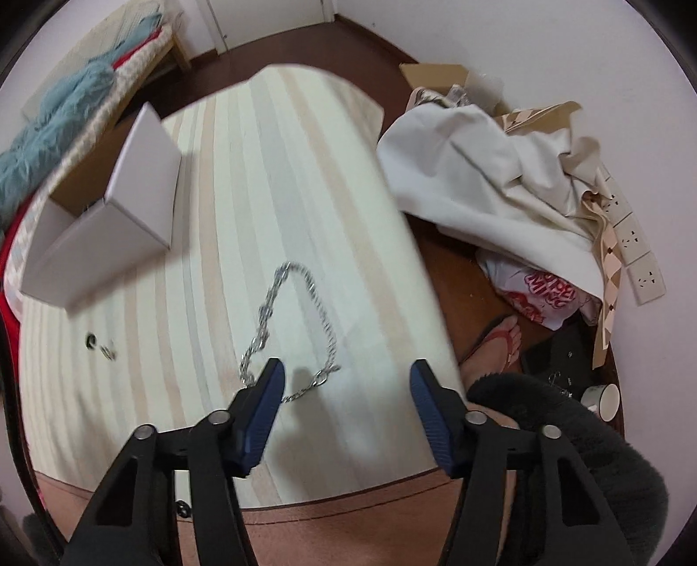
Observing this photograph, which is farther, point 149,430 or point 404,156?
point 404,156

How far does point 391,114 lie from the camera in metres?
0.848

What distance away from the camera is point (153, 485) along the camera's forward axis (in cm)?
4.1

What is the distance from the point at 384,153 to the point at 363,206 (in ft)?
1.769

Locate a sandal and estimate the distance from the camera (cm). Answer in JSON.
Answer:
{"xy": [508, 344], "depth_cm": 48.8}

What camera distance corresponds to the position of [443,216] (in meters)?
0.527

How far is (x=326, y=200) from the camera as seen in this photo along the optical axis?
6.73 inches

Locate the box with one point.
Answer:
[108, 226]

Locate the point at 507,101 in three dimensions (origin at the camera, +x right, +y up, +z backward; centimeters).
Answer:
(44.4, 51.8, -53.3)

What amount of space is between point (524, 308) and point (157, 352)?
2.048 feet

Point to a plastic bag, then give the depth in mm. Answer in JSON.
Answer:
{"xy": [537, 291], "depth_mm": 428}

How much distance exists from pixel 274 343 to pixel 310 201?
93 millimetres

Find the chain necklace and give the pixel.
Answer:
[301,313]

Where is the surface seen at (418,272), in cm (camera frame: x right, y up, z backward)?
(4.0, 0.6, -15.1)

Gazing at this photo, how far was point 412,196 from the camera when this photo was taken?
58.2cm

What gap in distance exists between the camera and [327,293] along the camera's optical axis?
14.9 centimetres

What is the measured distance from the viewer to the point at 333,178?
0.582 ft

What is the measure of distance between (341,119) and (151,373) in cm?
24.4

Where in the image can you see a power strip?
[634,243]

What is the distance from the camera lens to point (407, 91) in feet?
2.968

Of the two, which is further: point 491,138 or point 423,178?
point 423,178
